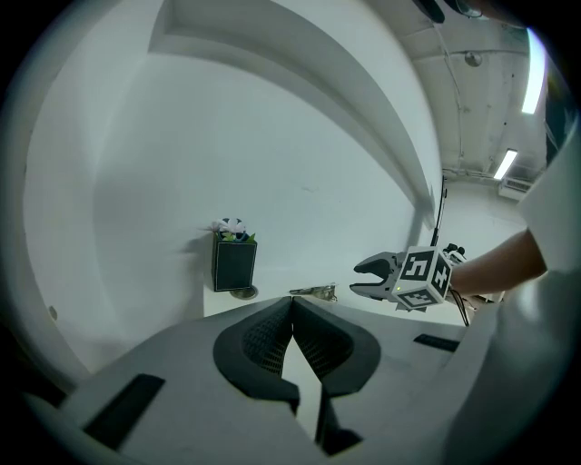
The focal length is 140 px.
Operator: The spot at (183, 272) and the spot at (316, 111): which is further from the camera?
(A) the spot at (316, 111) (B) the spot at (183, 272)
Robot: A
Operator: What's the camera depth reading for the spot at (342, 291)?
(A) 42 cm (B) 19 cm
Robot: A
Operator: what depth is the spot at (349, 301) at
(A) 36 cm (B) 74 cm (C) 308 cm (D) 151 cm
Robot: A
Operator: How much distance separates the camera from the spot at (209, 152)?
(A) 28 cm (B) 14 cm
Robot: A
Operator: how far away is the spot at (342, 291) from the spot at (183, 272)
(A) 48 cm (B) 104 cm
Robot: A
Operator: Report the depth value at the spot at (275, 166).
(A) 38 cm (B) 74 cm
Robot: A
